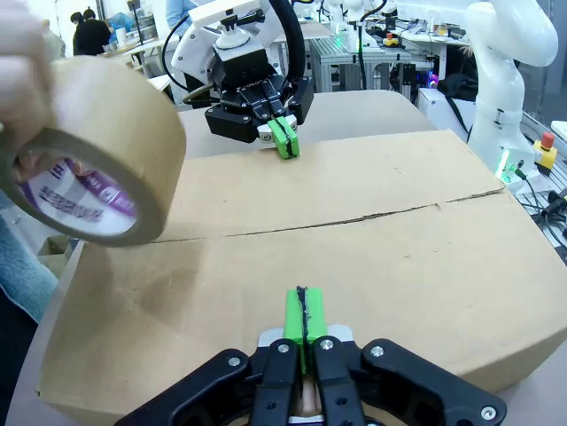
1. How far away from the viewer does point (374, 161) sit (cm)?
27.7 centimetres or so.
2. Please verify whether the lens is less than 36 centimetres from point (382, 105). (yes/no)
no
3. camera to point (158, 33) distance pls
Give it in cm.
I'd say 337.9 centimetres.
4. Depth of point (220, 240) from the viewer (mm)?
That's 220 millimetres.
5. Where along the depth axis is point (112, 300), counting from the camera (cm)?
The camera is 18.6 centimetres from point (112, 300).
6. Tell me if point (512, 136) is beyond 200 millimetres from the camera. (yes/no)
yes
